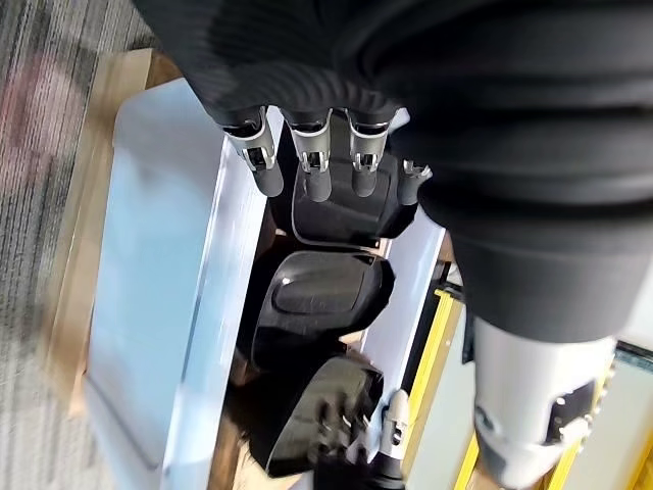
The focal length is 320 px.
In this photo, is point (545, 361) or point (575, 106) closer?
point (575, 106)

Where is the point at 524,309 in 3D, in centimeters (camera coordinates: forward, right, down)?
(6.2, 3.7, 0.9)

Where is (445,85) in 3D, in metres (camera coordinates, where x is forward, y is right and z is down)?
(0.053, 0.019, -0.030)

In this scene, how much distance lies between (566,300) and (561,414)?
0.103ft

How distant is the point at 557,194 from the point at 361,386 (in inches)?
18.49

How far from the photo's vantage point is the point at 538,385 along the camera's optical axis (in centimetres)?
6.8

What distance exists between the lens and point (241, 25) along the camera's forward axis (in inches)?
2.62

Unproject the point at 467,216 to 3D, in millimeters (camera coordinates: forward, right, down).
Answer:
(61, 26, -9)

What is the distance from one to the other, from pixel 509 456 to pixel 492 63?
88 mm

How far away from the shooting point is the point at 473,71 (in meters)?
0.048

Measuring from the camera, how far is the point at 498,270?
6.1cm

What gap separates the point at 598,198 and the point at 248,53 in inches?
3.01

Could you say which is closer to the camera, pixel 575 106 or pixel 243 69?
pixel 575 106

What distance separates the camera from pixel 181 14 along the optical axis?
0.219 feet

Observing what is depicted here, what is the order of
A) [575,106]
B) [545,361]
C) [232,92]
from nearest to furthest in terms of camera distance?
1. [575,106]
2. [545,361]
3. [232,92]

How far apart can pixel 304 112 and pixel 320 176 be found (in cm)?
5.7

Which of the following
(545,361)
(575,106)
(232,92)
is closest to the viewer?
(575,106)

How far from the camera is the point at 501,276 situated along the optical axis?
0.062 metres

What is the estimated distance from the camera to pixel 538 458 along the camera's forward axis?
7.8 centimetres

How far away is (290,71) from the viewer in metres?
0.080

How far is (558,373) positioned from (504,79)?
0.057m

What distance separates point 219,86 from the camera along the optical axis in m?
0.090
